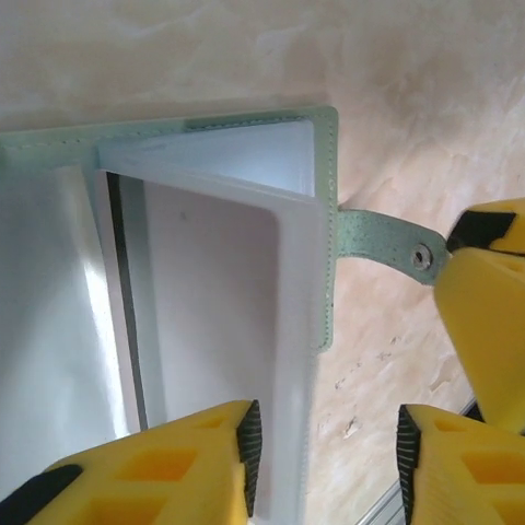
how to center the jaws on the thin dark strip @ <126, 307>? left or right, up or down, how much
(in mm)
left 57 millimeters; up 9 millimeters
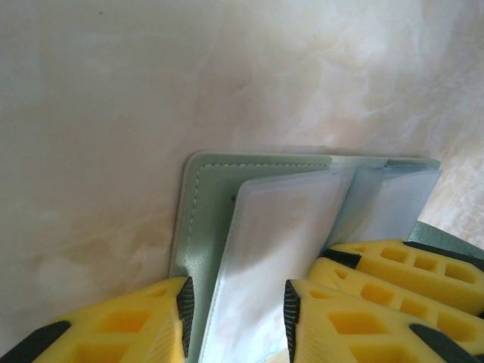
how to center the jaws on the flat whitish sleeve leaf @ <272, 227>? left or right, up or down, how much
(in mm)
right 11 millimeters; up 15 millimeters
